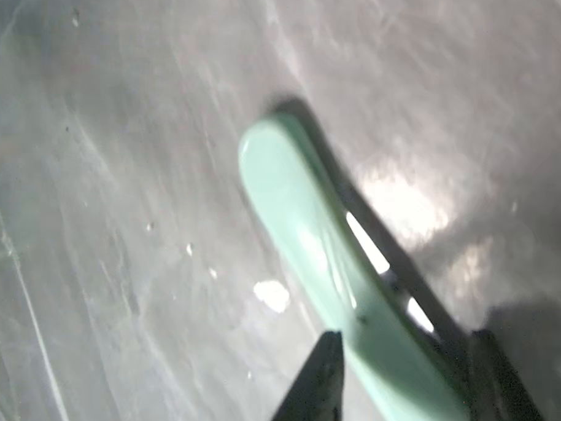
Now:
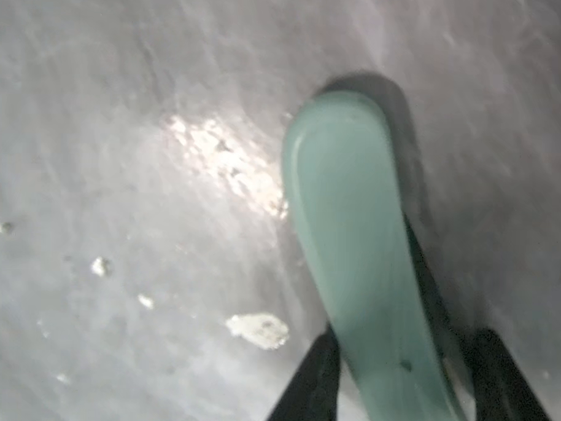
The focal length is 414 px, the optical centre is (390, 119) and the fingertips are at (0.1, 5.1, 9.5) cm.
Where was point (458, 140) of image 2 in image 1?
[360, 122]
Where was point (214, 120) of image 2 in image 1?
[223, 140]
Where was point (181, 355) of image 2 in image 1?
[236, 315]
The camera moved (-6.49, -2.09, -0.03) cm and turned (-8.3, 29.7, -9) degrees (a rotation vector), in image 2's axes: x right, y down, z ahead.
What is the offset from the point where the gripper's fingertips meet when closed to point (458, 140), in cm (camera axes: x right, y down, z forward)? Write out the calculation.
Same point in image 1: (360, 122)
Lens distortion: small
Corrected for the turn = (360, 122) rotated by (8.3, -29.7, 9) degrees = (116, 29)
Shift in x = 116 - 458 = -342 px
Pixels from centre = 116 - 390 = -274 px
Depth = (focal length * move right - pixels from centre * move ahead) / shift = (414 * (-6.49) - (-274) * (-0.03)) / (-342) = (-2686.86 - 8.22) / (-342) = -2695.08 / (-342) = 7.9 cm
Right of the camera = (x - centre x) * depth / focal length = (458 - 390) * 7.9 / 414 = 1.3 cm
Down from the camera = (y - centre y) * depth / focal length = (140 - 119) * 7.9 / 414 = 0.4 cm
From the fingertips = (right, down, depth) - fingertips = (1.3, 0.4, 7.9) - (0.1, 5.1, 9.5) = (1.2, -4.7, -1.6) cm
Between the fingers? no
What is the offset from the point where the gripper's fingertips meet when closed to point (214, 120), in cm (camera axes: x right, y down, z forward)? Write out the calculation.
Same point in image 1: (223, 140)
Lens distortion: small
Corrected for the turn = (223, 140) rotated by (8.3, -29.7, 9) degrees = (-133, 11)
Shift in x = -133 - 214 = -347 px
Pixels from centre = -133 - 390 = -523 px
Depth = (focal length * move right - pixels from centre * move ahead) / shift = (414 * (-6.49) - (-523) * (-0.03)) / (-347) = (-2686.86 - 15.69) / (-347) = -2702.55 / (-347) = 7.8 cm
Right of the camera = (x - centre x) * depth / focal length = (214 - 390) * 7.8 / 414 = -3.3 cm
Down from the camera = (y - centre y) * depth / focal length = (120 - 119) * 7.8 / 414 = 0.0 cm
From the fingertips = (right, down, depth) - fingertips = (-3.3, 0.0, 7.8) - (0.1, 5.1, 9.5) = (-3.4, -5.1, -1.7) cm
Between the fingers? no
